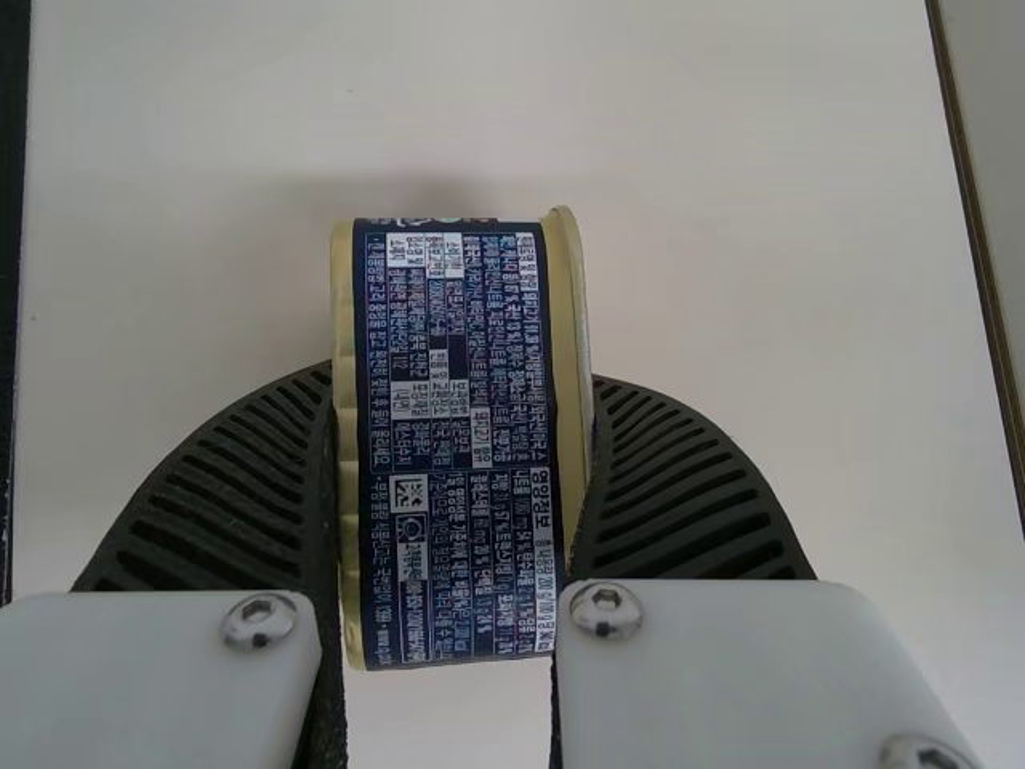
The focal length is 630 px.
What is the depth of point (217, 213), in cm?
16.5
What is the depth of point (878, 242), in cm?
22.2
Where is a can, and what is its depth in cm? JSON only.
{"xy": [458, 515], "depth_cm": 11.0}
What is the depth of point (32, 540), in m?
0.148
